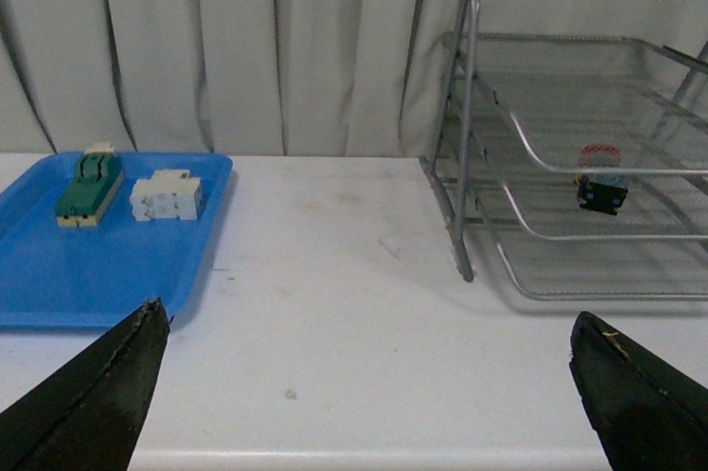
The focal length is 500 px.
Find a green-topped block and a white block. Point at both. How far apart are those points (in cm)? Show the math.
Green-topped block: pixel (90, 189), depth ≈ 58.9 cm
White block: pixel (165, 198), depth ≈ 56.9 cm
Offset in the image plane ≈ 9.6 cm
Depth offset = 58.9 - 56.9 = 2.0 cm
Distance = √(offset in the image plane² + depth offset²) = √(9.6² + 2.0²) = 9.8 cm
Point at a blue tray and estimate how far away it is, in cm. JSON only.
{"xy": [30, 270], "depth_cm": 51.6}
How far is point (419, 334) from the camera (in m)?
0.448
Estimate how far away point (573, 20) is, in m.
0.622
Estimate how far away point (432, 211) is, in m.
0.628
